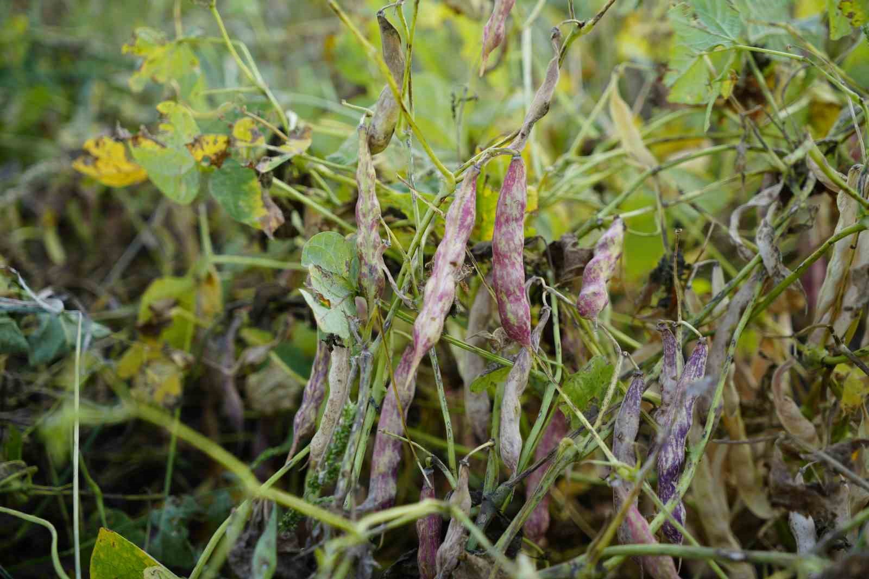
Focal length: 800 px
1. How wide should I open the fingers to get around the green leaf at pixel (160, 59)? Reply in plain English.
1.8 inches, roughly.
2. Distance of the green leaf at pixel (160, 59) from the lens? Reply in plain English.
It's roughly 23.9 inches from the lens.
